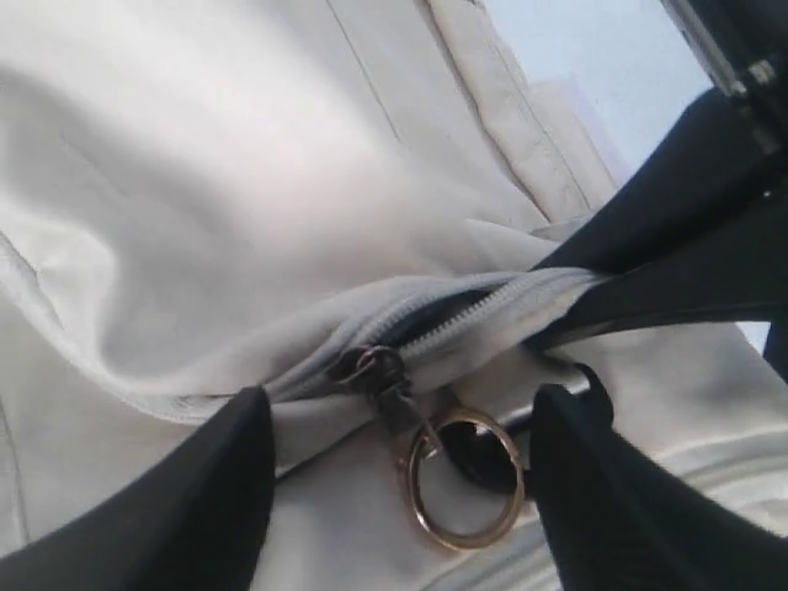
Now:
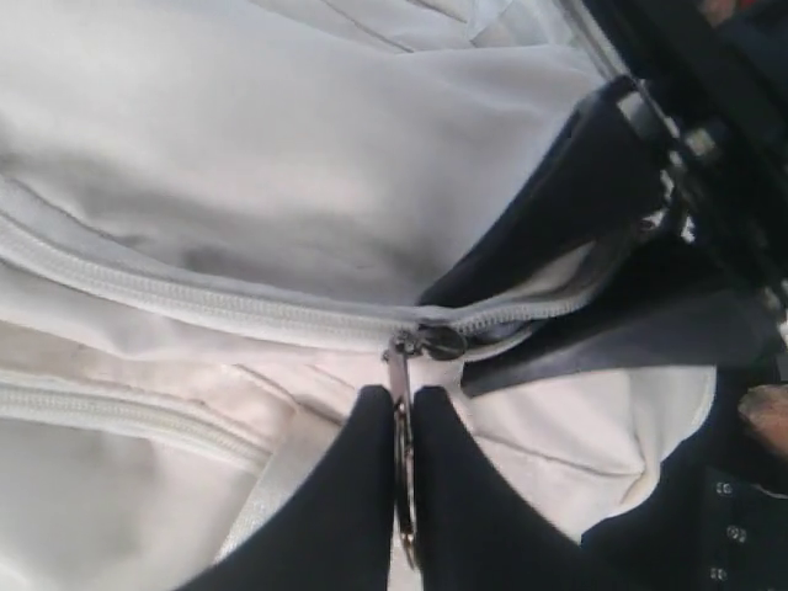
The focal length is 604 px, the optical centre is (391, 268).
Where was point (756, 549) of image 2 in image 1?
out of view
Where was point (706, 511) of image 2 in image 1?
out of view
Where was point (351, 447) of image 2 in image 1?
on the gripper
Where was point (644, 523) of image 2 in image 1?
out of view
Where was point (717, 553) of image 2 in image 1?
out of view
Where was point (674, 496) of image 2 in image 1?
out of view
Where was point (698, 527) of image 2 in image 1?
out of view
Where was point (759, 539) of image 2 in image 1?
out of view
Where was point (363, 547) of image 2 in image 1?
on the gripper
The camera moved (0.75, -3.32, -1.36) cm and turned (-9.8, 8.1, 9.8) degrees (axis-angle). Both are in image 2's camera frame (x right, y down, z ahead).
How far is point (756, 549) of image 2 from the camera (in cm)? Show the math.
Match in image 1: out of view, so can't triangulate
Depth ≈ 36.7 cm
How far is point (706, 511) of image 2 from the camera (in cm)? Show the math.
Match in image 1: out of view, so can't triangulate
Depth ≈ 39.0 cm
